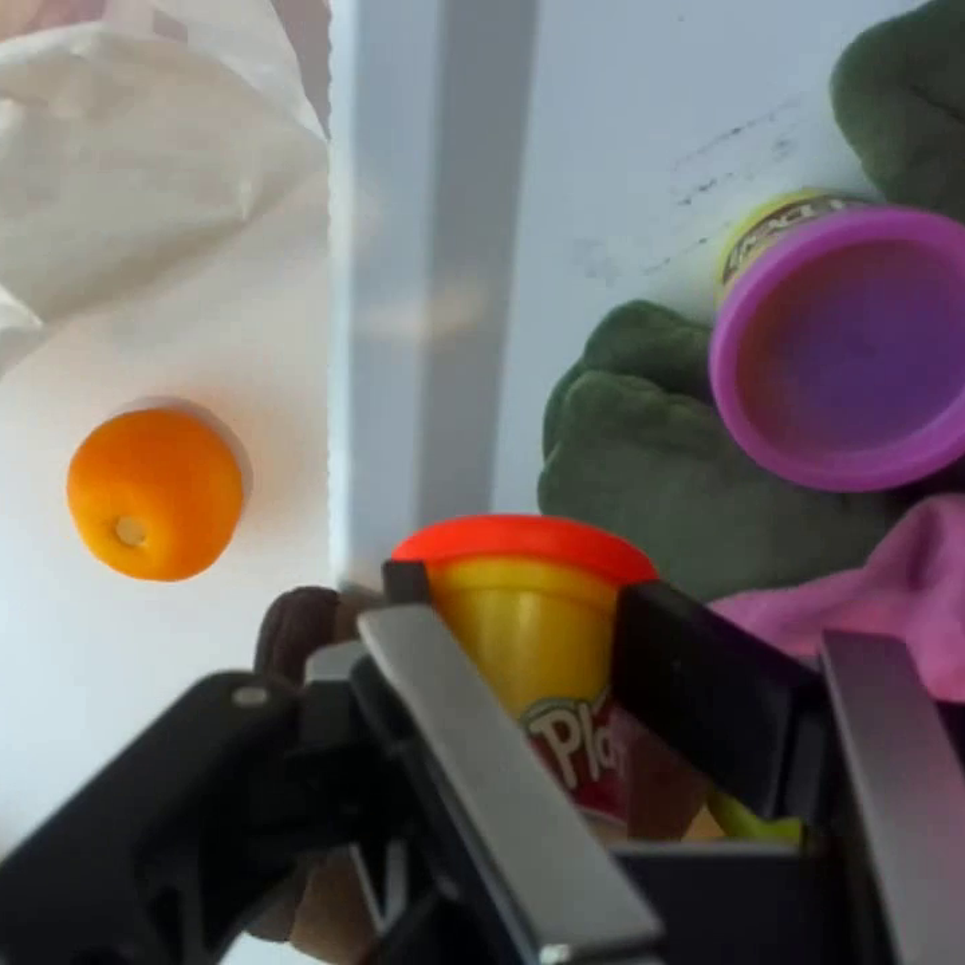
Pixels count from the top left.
Across, is the orange fruit bigger than 50mm? Reply YES or NO.
YES
the yellow can or the purple-lidded tub nearer to camera
the yellow can
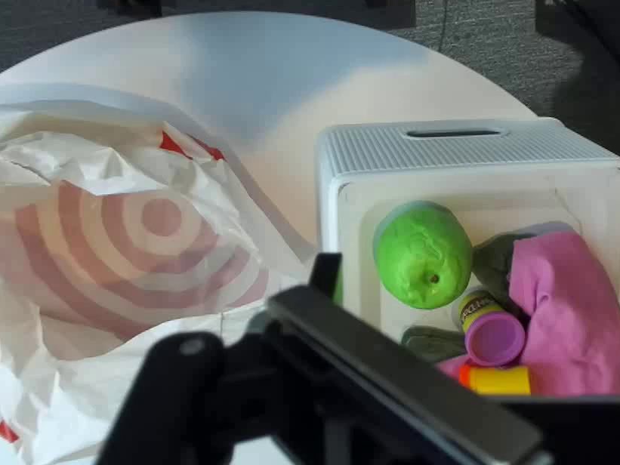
the green apple-like fruit or the white ribbed box nearer to camera
the green apple-like fruit
